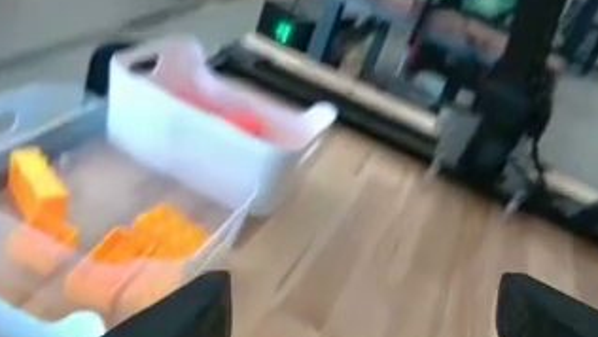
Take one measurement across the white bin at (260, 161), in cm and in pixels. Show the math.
Physical size: about 19.9 cm
Edge pixels: (112, 59), (300, 165)
Size in the image = sqrt((300 - 112)^2 + (165 - 59)^2) = 216 px
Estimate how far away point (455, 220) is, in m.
0.686
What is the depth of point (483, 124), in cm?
75.3
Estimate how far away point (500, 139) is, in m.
0.751
